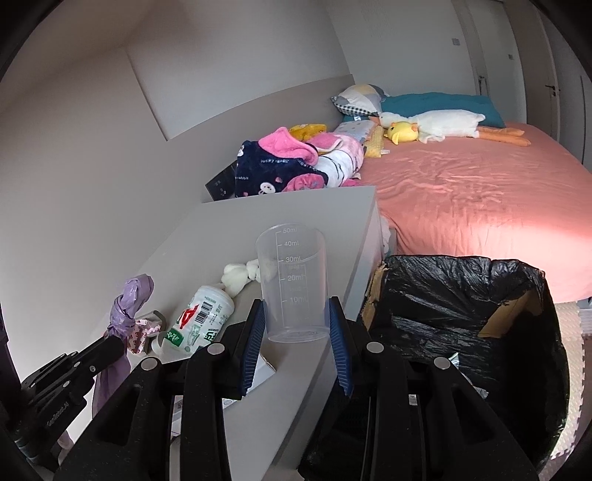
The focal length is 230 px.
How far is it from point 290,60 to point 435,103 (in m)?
1.06

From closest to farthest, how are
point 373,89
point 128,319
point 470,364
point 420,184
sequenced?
point 128,319
point 470,364
point 420,184
point 373,89

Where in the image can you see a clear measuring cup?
[291,285]

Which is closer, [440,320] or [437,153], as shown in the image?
[440,320]

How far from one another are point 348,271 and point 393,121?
145.2 centimetres

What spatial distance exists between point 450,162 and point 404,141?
38.5 centimetres

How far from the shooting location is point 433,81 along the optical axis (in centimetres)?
171.8

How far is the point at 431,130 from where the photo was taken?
3.575ft

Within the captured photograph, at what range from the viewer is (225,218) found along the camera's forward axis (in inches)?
18.84

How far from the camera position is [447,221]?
650 millimetres

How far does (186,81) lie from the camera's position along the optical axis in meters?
0.50

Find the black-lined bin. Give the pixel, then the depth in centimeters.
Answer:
(462, 313), 34.7 centimeters

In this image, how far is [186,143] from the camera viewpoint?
1.810 feet

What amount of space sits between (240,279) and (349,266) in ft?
0.45

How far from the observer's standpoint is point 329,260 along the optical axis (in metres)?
0.28

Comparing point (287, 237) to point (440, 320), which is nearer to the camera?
point (287, 237)

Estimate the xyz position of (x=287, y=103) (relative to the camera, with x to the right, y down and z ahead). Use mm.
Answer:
(-46, -735, 974)

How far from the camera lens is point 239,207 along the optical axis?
1.637ft

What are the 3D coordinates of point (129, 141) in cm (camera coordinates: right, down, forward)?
(-41.0, -26.4, 40.0)
